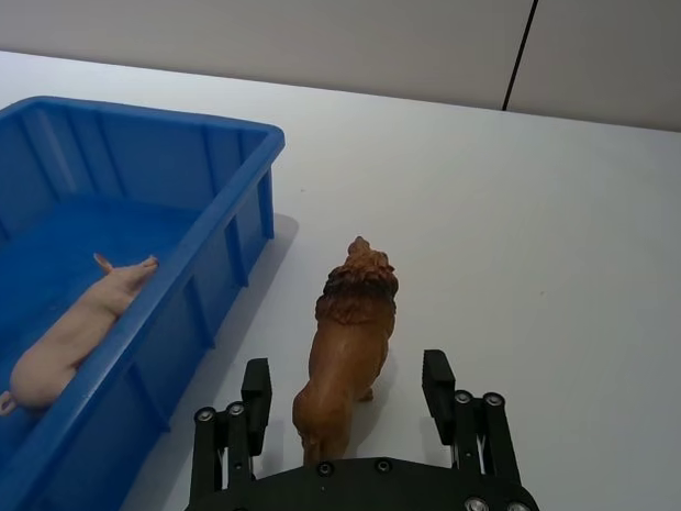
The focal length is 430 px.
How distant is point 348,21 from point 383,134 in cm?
14.0

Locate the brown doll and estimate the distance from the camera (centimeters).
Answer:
(346, 323), 17.1 centimeters

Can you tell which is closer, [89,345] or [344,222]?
[89,345]

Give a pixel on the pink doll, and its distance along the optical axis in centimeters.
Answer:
(79, 323), 19.1 centimeters

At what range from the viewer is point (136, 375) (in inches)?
6.00

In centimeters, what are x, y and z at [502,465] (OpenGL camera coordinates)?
(4.9, -6.3, -12.9)

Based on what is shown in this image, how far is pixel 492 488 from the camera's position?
104mm

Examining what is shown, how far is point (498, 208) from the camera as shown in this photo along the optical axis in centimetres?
33.8

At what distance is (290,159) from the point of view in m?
0.380

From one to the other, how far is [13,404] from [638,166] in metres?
0.485

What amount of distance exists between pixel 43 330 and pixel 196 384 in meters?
0.092

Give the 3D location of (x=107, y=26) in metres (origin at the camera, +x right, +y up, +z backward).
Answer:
(-0.279, 0.273, -0.510)

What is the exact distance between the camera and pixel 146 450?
0.178 m

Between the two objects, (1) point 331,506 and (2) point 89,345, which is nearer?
(1) point 331,506

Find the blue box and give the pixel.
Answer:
(149,108)

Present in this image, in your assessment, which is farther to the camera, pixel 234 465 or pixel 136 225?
pixel 136 225

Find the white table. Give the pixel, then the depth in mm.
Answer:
(555, 213), 335 mm

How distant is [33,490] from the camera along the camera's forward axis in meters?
0.106

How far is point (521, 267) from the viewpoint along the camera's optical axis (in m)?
0.288

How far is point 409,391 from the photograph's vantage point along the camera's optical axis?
214 millimetres

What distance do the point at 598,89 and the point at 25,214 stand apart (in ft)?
1.743
